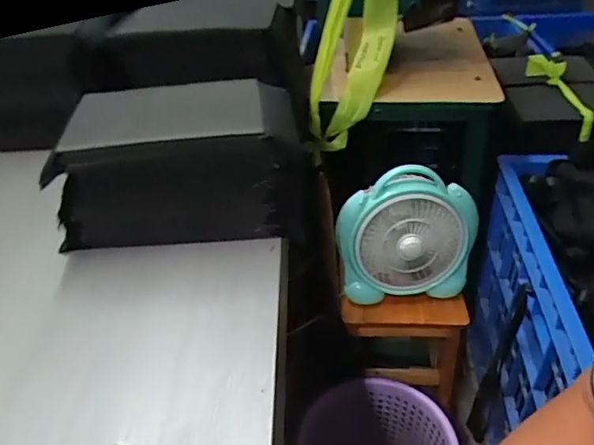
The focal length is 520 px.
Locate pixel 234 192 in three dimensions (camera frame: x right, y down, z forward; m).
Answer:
(-0.070, -0.034, 0.584)

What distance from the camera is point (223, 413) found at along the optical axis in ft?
1.476

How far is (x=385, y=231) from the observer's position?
890 millimetres

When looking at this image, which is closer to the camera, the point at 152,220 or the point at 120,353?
the point at 120,353

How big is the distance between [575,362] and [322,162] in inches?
20.96

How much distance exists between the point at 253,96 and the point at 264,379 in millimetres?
363

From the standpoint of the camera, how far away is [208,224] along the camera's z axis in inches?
24.31

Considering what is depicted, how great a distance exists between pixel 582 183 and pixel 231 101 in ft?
1.919

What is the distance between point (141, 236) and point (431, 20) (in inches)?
31.61

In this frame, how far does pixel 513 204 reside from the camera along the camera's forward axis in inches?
37.38

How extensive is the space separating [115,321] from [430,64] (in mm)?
784

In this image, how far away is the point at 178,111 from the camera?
0.710m

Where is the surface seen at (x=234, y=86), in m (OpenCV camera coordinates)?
(-0.080, -0.173, 0.662)

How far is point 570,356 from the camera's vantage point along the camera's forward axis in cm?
71.6

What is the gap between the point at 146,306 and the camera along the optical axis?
54.4cm

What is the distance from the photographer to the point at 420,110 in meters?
0.934

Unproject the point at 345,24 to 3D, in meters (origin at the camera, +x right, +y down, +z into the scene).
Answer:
(0.091, -0.372, 0.981)

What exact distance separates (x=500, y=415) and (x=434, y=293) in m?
0.322

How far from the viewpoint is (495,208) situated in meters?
1.049

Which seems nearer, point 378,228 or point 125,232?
point 125,232

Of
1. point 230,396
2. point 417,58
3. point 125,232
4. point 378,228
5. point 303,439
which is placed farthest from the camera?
point 417,58

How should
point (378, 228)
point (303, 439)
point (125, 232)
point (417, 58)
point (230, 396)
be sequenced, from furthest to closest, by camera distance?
point (417, 58) > point (378, 228) > point (303, 439) > point (125, 232) > point (230, 396)

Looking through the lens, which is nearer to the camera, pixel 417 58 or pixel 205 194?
pixel 205 194
